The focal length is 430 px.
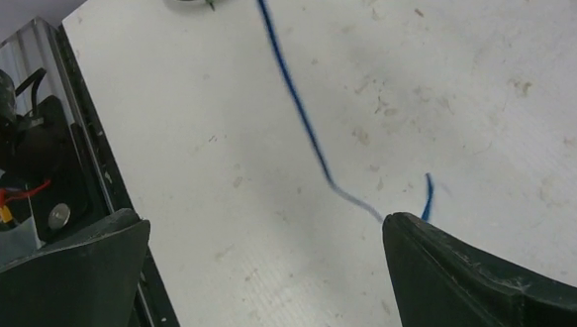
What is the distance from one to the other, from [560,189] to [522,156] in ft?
0.117

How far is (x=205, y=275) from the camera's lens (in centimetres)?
38.1

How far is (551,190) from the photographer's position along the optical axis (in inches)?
12.48

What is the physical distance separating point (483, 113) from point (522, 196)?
0.076 metres

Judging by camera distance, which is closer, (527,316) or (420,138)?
(527,316)

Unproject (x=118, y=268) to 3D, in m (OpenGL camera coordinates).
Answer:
(-0.049, -0.030, -0.121)

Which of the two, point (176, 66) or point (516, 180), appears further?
point (176, 66)

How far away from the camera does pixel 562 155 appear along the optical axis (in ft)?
1.065

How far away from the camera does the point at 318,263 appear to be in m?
0.352

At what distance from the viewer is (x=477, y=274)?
3.51 inches

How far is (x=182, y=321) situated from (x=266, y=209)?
0.400 ft

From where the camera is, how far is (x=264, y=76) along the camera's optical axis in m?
0.455

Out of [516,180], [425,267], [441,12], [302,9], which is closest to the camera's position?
[425,267]

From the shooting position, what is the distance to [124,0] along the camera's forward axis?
60.2 cm

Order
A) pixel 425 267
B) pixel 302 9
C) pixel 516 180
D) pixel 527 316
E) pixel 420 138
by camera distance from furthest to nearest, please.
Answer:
pixel 302 9, pixel 420 138, pixel 516 180, pixel 425 267, pixel 527 316

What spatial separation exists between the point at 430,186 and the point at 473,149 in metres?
0.046

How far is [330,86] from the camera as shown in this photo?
421 millimetres

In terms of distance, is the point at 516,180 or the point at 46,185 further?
the point at 46,185

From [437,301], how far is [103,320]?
0.279 ft

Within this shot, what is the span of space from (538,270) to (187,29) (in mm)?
446

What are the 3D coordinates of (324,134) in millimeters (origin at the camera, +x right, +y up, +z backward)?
(33, 27, -401)

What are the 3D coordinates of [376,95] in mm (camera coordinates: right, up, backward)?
(81, 62, -400)

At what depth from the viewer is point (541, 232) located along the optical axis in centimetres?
30.8
